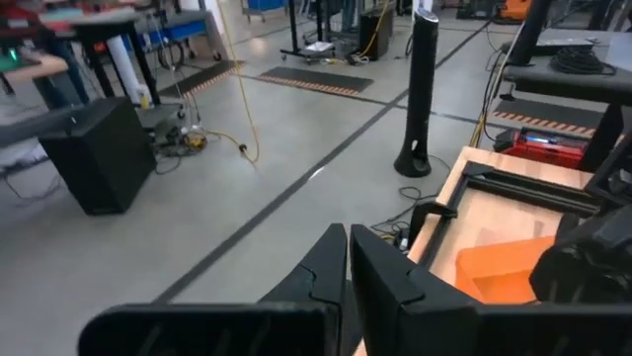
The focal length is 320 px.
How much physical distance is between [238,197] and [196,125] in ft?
4.040

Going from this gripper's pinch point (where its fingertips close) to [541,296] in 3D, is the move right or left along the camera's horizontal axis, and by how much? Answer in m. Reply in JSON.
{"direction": "right", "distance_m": 0.154}

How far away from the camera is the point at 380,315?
2.76 inches

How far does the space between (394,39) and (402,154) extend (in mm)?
3494

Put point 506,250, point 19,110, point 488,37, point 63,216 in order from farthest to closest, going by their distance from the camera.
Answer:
point 488,37
point 19,110
point 63,216
point 506,250

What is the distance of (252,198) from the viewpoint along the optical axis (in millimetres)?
2108

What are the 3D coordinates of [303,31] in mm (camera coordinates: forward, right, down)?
(4911, -235, -2307)

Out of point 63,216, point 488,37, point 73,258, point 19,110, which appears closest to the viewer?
point 73,258

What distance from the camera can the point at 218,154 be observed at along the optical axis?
2.577m

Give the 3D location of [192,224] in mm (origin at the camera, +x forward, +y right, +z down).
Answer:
(1924, -765, 265)

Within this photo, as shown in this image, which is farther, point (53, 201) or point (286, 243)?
point (53, 201)

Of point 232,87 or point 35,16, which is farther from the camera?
point 232,87

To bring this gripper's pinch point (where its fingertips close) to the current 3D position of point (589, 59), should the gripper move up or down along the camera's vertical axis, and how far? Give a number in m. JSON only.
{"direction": "up", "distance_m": 0.352}

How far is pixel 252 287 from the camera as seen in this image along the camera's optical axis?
153.9cm

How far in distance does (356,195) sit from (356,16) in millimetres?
3415

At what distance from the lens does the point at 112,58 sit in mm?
2846

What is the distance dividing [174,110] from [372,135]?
1.924 metres

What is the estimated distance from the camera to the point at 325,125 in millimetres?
2888

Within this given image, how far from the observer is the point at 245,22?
5.676 meters

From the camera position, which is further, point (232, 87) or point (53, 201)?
point (232, 87)

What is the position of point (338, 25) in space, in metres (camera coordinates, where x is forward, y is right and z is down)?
(4.713, 0.286, -2.303)

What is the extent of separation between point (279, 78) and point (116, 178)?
8.187ft

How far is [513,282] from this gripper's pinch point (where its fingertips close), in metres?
0.525

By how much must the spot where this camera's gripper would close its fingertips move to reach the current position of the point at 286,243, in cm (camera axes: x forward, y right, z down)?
(164.6, -18.6, 32.4)

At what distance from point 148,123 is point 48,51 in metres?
0.812

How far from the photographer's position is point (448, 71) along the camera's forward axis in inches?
151.33

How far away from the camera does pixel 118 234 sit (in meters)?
1.887
